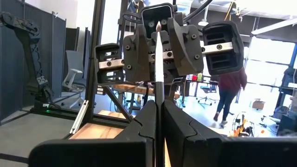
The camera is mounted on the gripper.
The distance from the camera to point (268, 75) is 4.12 m.
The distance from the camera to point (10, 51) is 2.22 m.
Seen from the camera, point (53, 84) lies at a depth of 3.01 m.
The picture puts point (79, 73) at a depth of 2.72 m.
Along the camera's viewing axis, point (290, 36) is 3.92 m out.
